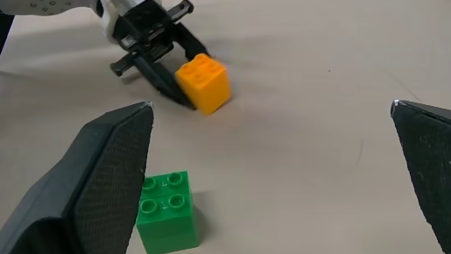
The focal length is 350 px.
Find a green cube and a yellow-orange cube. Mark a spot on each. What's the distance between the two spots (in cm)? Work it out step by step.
Green cube: at (165, 222), depth: about 19.2 cm
Yellow-orange cube: at (202, 77), depth: about 28.9 cm
Difference across the image: about 8.1 cm
Depth difference = 28.9 - 19.2 = 9.7 cm
Straight-line distance = sqrt(difference across the image^2 + depth difference^2) = sqrt(8.1^2 + 9.7^2) = 12.6 cm
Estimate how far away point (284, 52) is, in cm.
37.8
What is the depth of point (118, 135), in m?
0.076
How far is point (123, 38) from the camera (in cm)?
31.8
